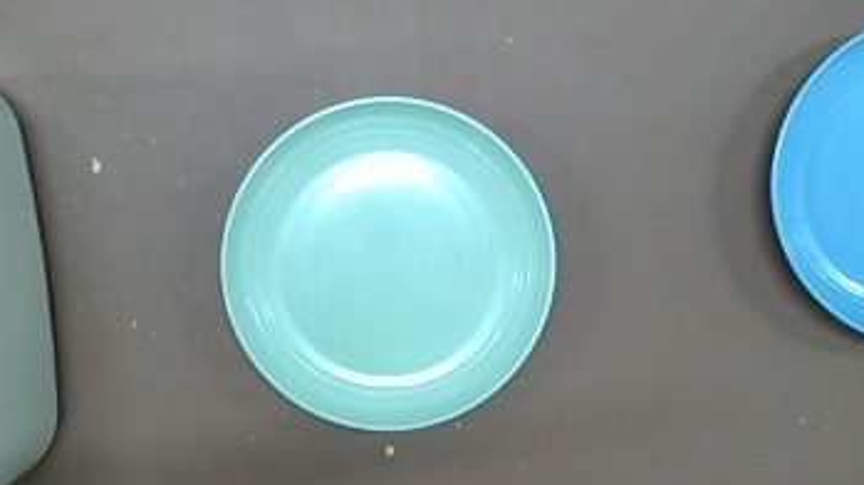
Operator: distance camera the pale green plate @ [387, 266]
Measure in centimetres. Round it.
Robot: Roughly 59 centimetres.
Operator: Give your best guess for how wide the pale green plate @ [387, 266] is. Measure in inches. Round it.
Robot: Maybe 8 inches.
